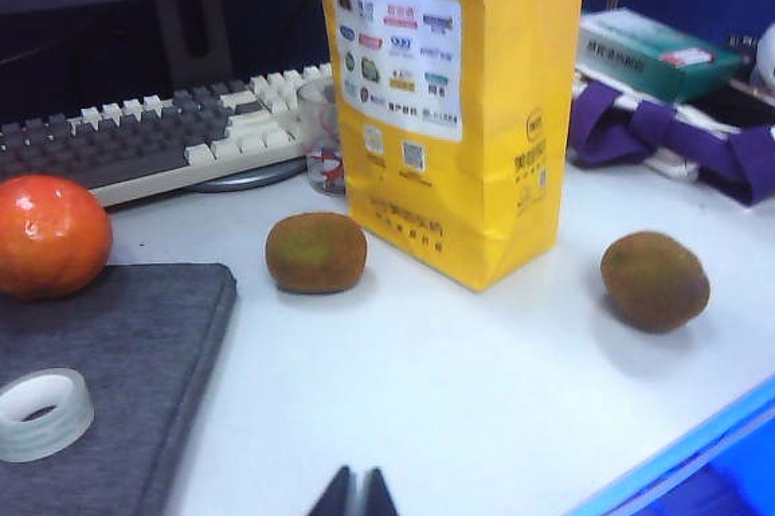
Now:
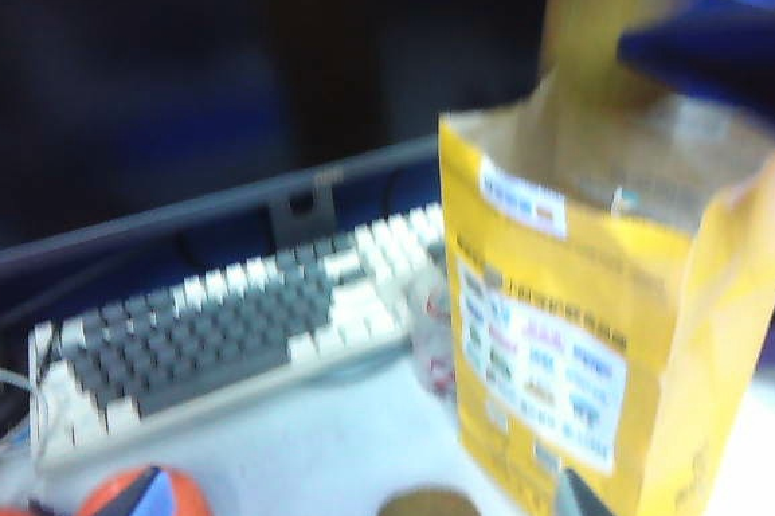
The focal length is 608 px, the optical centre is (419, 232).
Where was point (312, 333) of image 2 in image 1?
[209, 145]
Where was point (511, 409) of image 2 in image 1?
[382, 119]
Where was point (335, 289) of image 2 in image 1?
[232, 117]
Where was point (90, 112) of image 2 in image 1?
out of view
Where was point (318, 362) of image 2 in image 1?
[217, 167]
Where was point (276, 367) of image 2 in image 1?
[175, 168]
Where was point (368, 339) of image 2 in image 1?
[264, 150]
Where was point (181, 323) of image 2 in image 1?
[79, 136]
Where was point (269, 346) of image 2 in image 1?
[168, 150]
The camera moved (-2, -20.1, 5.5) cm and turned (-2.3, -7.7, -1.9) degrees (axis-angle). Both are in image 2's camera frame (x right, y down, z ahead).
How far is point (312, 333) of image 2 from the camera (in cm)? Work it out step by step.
Same point in image 1: (209, 145)
Lens distortion: small
With the camera's turn undone = (209, 145) rotated by (2.3, 7.7, 1.9) degrees = (299, 118)
Parallax in y = 118 - 333 = -215 px
Pixels from centre = 118 - 232 = -114 px
Depth = (focal length · move down - pixels from centre · move ahead) / parallax = (608 · (-20.1) - (-114) · 5.5) / (-215) = (-12220.8 - (-627)) / (-215) = -11593.8 / (-215) = 53.9 cm
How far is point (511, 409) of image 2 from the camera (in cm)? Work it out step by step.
Same point in image 1: (382, 119)
Lens distortion: small
With the camera's turn undone = (382, 119) rotated by (2.3, 7.7, 1.9) degrees = (468, 94)
Parallax in y = 94 - 409 = -315 px
Pixels from centre = 94 - 232 = -138 px
Depth = (focal length · move down - pixels from centre · move ahead) / parallax = (608 · (-20.1) - (-138) · 5.5) / (-315) = (-12220.8 - (-759)) / (-315) = -11461.8 / (-315) = 36.4 cm
